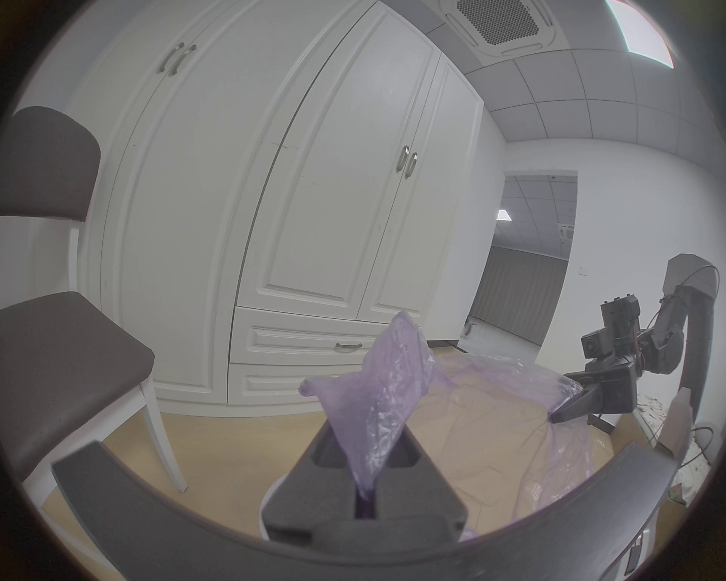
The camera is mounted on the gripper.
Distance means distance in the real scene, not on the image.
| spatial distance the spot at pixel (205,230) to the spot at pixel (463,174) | 1025mm |
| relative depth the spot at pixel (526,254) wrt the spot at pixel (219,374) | 4704mm |
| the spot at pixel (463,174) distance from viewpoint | 782mm |
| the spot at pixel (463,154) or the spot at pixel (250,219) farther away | the spot at pixel (463,154) |
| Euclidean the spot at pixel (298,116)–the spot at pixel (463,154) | 757mm |
